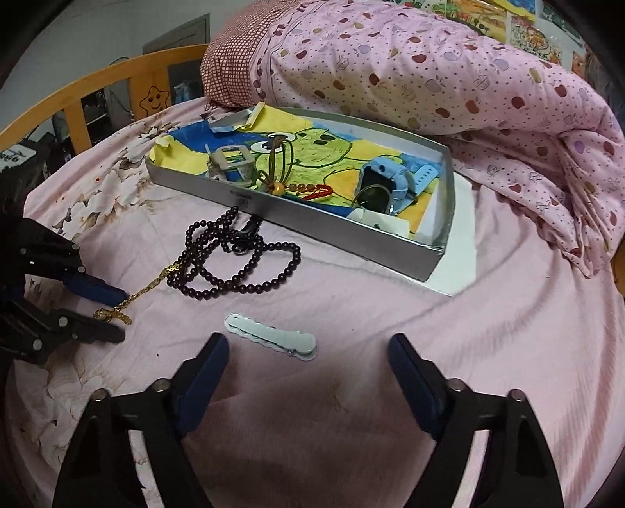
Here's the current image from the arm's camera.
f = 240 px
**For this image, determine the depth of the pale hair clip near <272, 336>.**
134 millimeters

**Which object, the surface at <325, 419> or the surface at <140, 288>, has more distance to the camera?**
the surface at <140, 288>

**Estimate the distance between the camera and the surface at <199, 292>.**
150 millimeters

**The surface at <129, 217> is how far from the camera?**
202 millimeters

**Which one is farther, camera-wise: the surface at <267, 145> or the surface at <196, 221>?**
the surface at <267, 145>

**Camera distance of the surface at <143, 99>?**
383 millimeters

